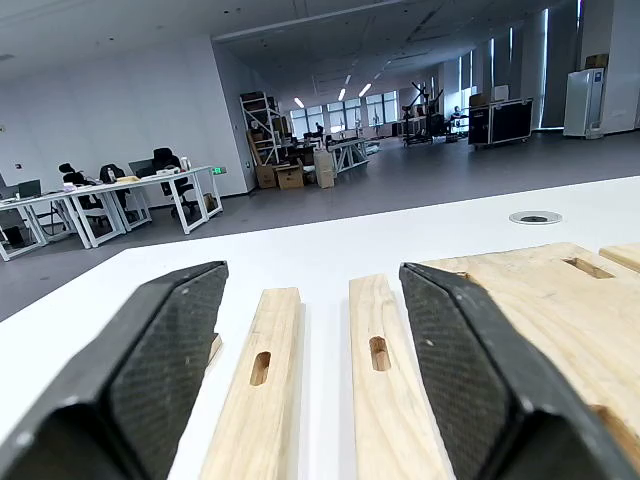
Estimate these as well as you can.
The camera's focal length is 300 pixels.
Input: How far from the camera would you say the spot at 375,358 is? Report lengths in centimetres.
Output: 19.0 centimetres
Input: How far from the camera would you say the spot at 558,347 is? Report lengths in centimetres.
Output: 16.0 centimetres
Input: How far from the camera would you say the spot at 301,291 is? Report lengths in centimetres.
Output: 32.0 centimetres
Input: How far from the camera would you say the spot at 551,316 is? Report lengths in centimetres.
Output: 18.3 centimetres
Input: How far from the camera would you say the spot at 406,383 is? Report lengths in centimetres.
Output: 15.8 centimetres
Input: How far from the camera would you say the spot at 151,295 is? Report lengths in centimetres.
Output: 6.8 centimetres
